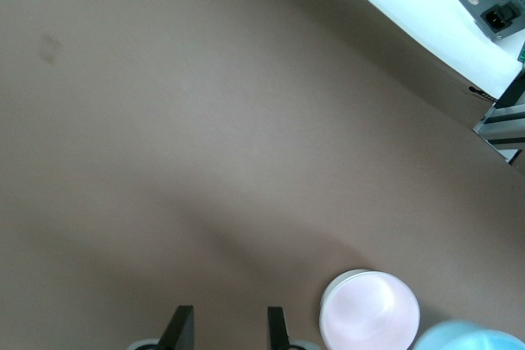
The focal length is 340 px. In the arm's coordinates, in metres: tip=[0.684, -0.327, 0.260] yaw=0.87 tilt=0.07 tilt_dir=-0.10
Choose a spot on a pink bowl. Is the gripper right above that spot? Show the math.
Pink bowl: at (369, 317)
Spot straight below the gripper: (234, 215)
Offset right in the image ~ 0.172 m
Offset up in the image ~ -0.135 m
Image right, in the arm's axes = (cos(yaw), sin(yaw)) = (cos(0.87), sin(0.87)) = (0.645, 0.764)
Image up, in the arm's axes = (-sin(yaw), cos(yaw)) = (-0.764, 0.645)
Move = offset right * image right + offset up * image up = 0.172 * (0.645, 0.764) + (-0.135) * (-0.764, 0.645) = (0.214, 0.044) m
New position = tip + move = (0.684, -0.327) + (0.214, 0.044) = (0.898, -0.283) m
Length of the move = sqrt(0.214**2 + 0.044**2) = 0.218 m
Lined up (within 0.02 m)? 0.218 >= 0.02, so no
